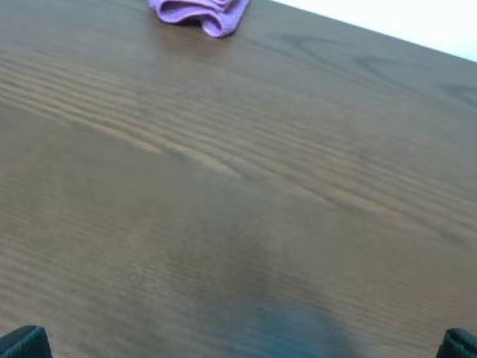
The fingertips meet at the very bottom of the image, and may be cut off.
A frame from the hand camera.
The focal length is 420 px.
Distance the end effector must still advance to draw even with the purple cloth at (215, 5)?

Approx. 40.5 centimetres

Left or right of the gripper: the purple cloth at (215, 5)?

Left

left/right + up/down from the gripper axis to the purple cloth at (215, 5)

Left 2.5 centimetres, up 6.3 centimetres

